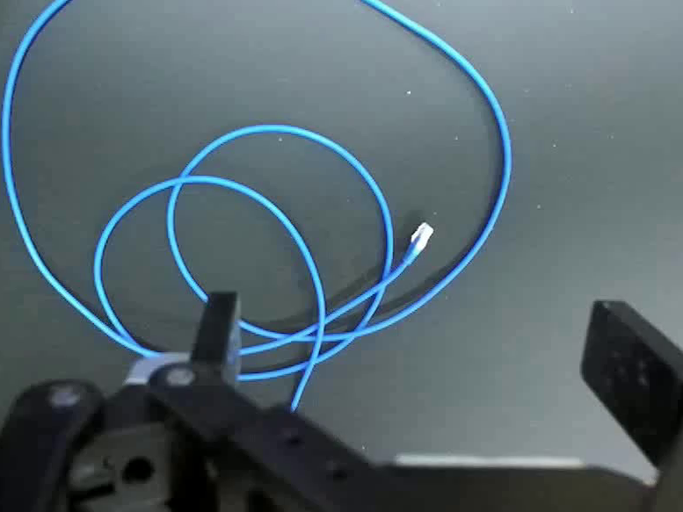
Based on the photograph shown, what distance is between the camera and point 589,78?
569 millimetres

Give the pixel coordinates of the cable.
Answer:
(6, 130)

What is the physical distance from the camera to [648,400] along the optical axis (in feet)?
0.453

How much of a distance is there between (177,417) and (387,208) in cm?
51.8

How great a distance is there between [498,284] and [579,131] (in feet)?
0.527

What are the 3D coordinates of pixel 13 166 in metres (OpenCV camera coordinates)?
(-0.312, -0.085, 0.591)

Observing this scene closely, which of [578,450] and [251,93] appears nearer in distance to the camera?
[251,93]

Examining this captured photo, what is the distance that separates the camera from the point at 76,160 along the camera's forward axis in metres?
0.590

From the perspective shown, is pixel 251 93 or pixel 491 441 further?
pixel 491 441

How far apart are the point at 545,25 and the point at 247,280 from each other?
354mm

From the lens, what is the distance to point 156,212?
24.06 inches

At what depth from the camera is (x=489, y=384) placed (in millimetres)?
693

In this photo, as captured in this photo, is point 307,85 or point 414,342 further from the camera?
point 414,342

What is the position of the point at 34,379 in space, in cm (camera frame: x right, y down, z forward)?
(-33.6, 13.6, 68.5)

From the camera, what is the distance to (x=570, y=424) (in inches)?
28.13

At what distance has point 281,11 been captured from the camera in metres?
0.542

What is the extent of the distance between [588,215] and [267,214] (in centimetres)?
30.0

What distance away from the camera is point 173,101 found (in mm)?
570
